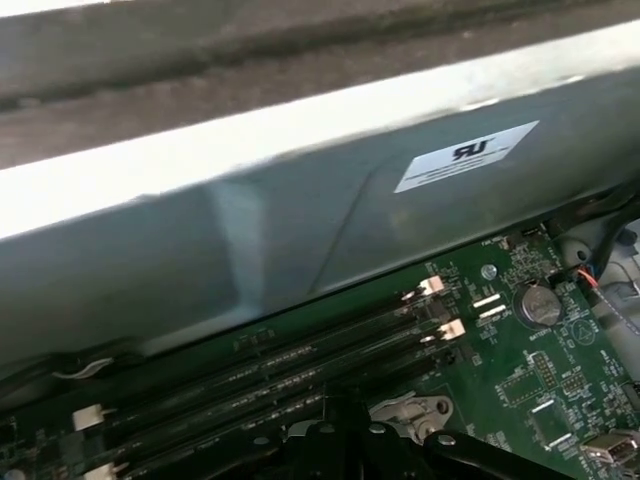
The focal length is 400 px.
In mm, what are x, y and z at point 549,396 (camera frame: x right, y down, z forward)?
(106, 70, 181)

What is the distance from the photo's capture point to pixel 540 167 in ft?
0.39

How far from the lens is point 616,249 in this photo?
0.773 ft

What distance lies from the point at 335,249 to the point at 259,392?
82mm

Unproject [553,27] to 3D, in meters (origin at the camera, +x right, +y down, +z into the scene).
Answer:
(0.026, -0.024, 0.043)

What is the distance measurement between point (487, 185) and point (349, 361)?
9.6 cm

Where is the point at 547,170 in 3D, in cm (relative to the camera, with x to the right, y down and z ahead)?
(7.3, -2.4, 12.5)

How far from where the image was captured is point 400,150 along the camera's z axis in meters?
0.07

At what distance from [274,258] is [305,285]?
47 mm

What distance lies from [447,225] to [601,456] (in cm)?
12.4

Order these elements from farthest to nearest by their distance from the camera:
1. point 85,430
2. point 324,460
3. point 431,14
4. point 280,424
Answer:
point 280,424
point 85,430
point 324,460
point 431,14

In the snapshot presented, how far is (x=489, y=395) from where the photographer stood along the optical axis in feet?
0.58

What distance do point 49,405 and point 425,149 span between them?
16.9 centimetres

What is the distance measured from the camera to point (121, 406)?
15.5cm

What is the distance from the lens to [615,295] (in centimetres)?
22.6

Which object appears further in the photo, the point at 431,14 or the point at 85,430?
the point at 85,430

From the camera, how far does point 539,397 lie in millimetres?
180

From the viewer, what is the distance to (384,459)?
9.1 cm

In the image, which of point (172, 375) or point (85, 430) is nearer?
point (85, 430)

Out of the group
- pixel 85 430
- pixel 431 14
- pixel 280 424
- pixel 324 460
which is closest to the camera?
pixel 431 14

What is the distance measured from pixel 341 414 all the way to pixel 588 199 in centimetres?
16.7

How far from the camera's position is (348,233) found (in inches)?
4.18

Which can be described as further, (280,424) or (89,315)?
(280,424)
